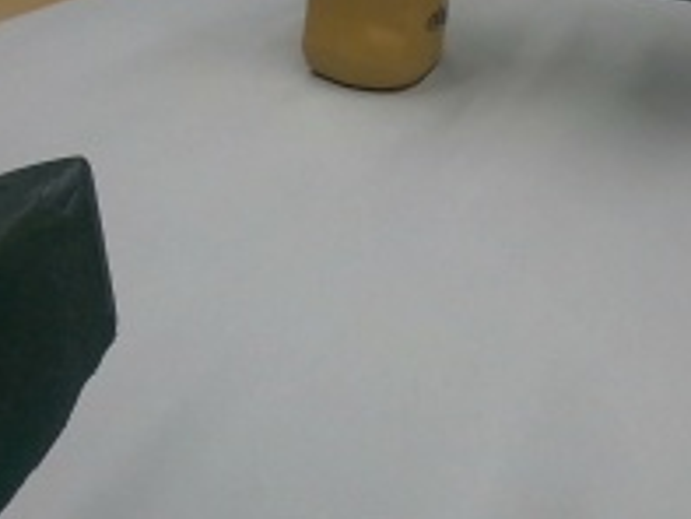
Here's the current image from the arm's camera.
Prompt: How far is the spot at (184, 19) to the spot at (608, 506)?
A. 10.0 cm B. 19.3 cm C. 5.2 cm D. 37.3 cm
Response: D.

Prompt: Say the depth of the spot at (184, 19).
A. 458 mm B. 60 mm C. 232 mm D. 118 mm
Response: A.

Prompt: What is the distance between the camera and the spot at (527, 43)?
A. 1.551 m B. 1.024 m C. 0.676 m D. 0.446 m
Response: D.

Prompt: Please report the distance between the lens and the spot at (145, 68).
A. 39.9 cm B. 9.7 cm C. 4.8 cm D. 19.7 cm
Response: A.

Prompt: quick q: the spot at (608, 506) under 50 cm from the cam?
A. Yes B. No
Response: A.

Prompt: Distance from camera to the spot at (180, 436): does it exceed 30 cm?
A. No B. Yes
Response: A.

